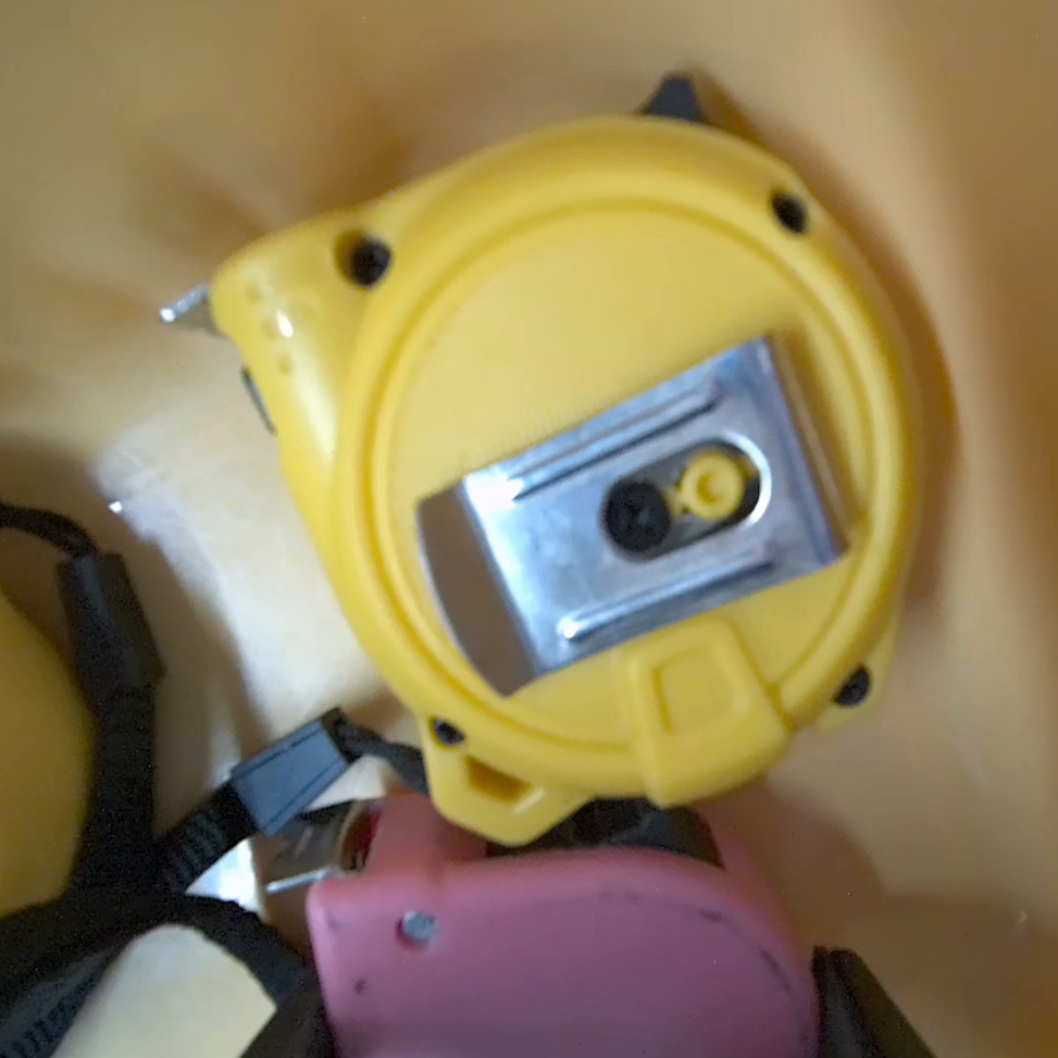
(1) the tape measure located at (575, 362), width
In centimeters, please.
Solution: 5.7 cm.
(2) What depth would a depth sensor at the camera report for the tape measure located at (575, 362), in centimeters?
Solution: 6.6 cm.
